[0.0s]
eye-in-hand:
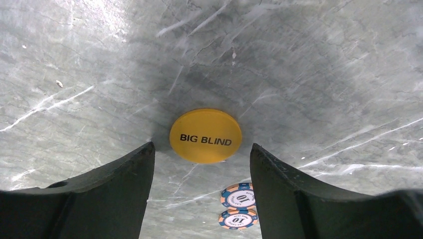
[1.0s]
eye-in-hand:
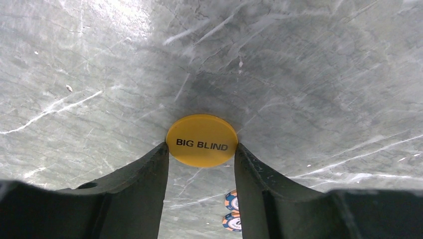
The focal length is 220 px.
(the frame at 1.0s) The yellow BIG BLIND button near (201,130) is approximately 47 mm in width.
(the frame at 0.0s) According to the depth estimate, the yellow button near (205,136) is 142 mm from the camera.
